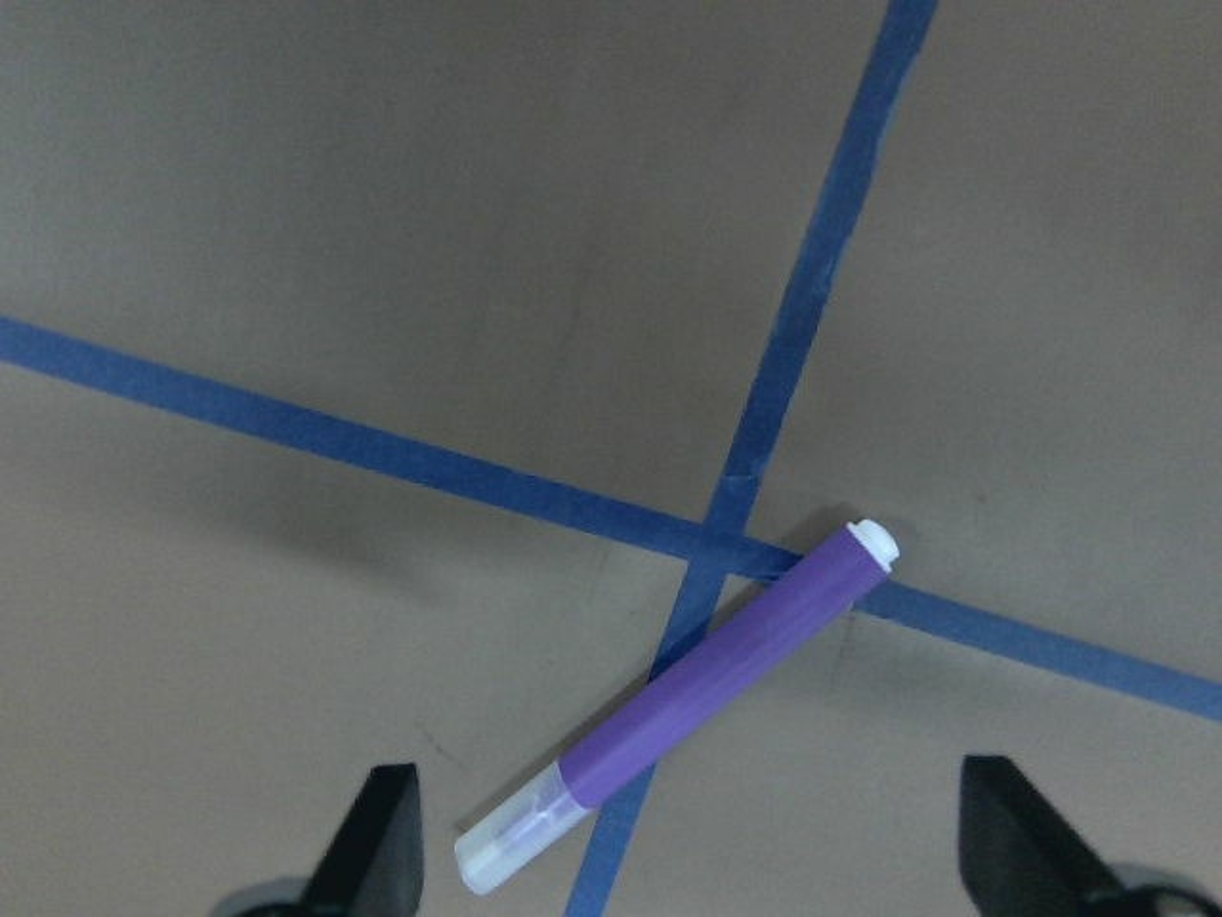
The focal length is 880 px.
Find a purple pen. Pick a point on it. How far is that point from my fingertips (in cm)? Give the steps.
Where the fingertips would meet: pixel (684, 779), depth ≈ 16.0 cm
Purple pen: pixel (850, 562), depth ≈ 20.2 cm
Forward = object depth - fingertip depth = 20.2 - 16.0 = 4.2 cm
Right of the fingertips ≈ 4.1 cm
Down from the fingertips ≈ -3.4 cm
Total distance = √(forward² + right² + down²) = √(4.2² + 4.1² + (-3.4)²) = 6.8 cm
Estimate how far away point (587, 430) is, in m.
0.203
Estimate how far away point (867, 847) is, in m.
0.230
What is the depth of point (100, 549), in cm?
20.4
